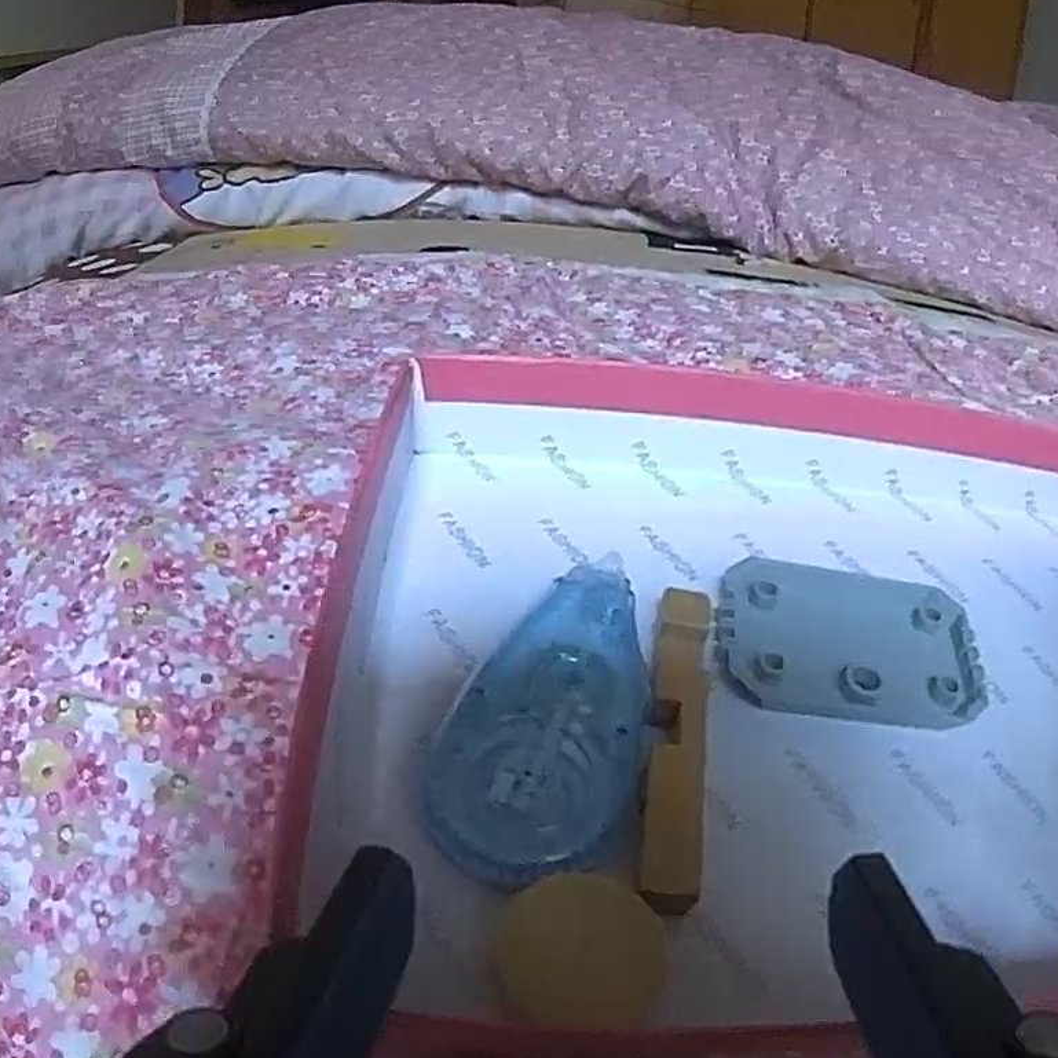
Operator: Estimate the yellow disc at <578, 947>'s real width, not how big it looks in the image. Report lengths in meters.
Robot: 0.031
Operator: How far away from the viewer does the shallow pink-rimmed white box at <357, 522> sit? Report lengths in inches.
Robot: 6.9
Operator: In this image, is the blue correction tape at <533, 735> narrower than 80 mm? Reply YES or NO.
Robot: YES
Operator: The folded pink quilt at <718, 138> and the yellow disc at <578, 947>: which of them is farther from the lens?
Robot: folded pink quilt
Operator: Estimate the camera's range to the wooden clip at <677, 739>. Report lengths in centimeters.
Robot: 17.3
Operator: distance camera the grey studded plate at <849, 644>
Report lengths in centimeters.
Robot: 20.1
